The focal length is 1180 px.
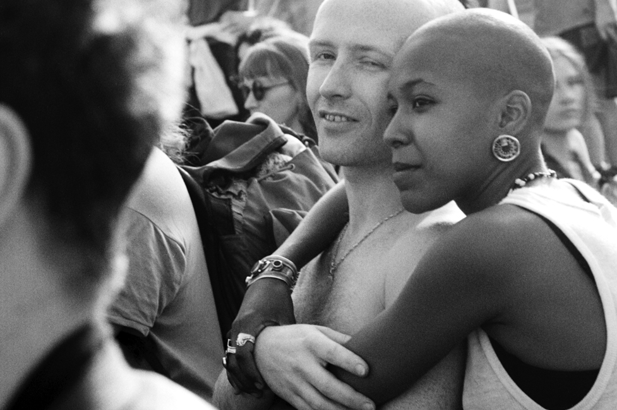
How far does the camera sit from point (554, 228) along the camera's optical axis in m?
1.81

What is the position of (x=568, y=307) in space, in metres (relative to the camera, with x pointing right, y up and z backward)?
(0.39, -0.15, -1.77)

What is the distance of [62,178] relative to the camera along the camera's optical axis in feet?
2.81

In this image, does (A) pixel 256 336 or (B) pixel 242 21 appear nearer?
(A) pixel 256 336

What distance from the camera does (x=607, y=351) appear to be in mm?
1765

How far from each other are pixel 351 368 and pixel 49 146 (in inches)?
44.8

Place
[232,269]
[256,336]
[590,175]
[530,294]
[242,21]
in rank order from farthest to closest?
[242,21] > [590,175] > [232,269] > [256,336] > [530,294]

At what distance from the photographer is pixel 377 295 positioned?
208cm

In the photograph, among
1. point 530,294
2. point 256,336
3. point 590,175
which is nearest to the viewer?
point 530,294

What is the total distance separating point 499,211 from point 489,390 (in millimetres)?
279

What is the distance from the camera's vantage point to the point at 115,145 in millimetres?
877

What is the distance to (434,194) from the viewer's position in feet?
6.51

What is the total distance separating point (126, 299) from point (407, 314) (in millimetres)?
701

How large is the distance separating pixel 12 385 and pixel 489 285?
1.07 m

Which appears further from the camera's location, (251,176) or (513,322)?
(251,176)

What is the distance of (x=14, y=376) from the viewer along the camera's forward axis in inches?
33.6

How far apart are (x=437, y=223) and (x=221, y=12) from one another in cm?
529

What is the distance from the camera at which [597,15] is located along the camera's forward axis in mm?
7199

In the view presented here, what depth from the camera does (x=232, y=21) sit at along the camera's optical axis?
714 centimetres

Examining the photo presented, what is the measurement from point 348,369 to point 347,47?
65cm

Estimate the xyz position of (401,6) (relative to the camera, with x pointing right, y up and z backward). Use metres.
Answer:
(0.18, 0.38, -2.23)

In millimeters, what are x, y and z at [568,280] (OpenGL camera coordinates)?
(392, -113, -1780)

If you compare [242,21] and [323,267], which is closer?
[323,267]
